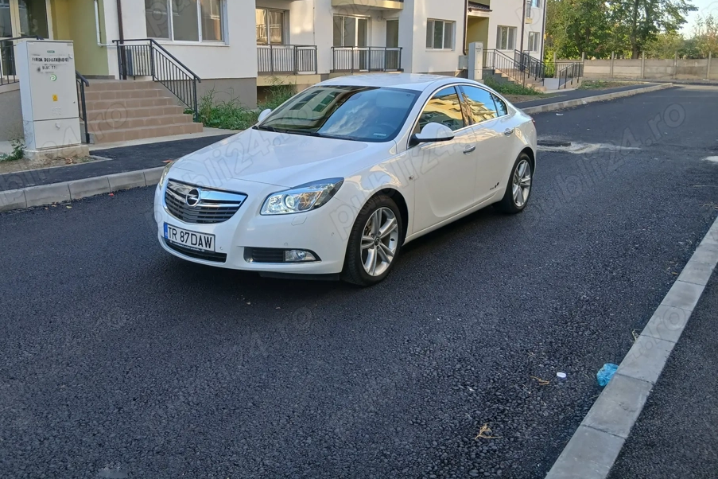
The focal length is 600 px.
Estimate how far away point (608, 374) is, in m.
2.925
